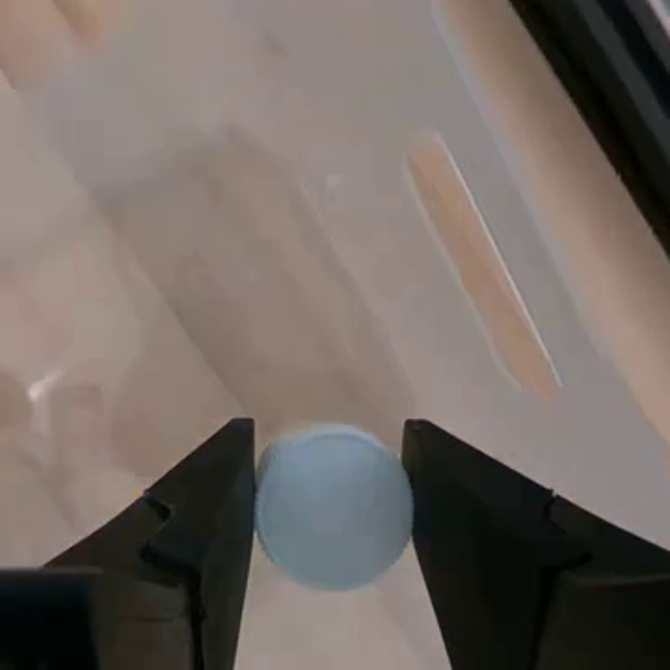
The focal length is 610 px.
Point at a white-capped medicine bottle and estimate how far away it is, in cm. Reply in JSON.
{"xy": [332, 507], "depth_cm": 9.3}
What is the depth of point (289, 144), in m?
0.168
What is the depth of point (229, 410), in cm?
16.9
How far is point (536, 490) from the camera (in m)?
0.078
